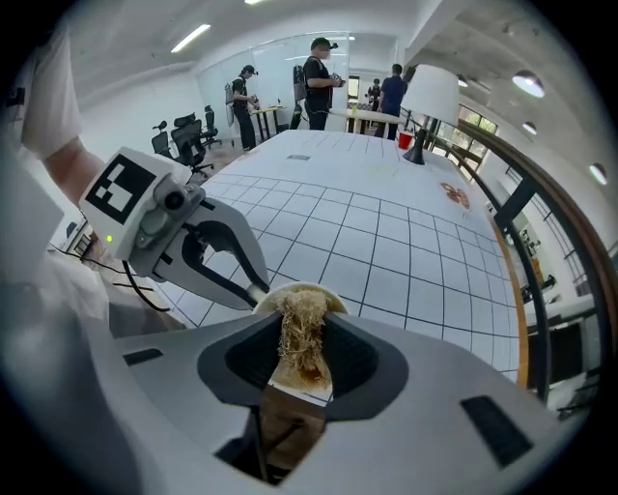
For this image, is the camera closer to the red cup located at 405,141 or not, when compared with pixel 325,190?
Nope.
What distance is there between pixel 197,321 and the red cup located at 405,141 in centimetres? Digits only.
94.6
Between pixel 407,198 and pixel 354,238, which is at greater depth?
pixel 407,198
Out of pixel 266,137 and pixel 197,321, which one is the farther away?
pixel 266,137
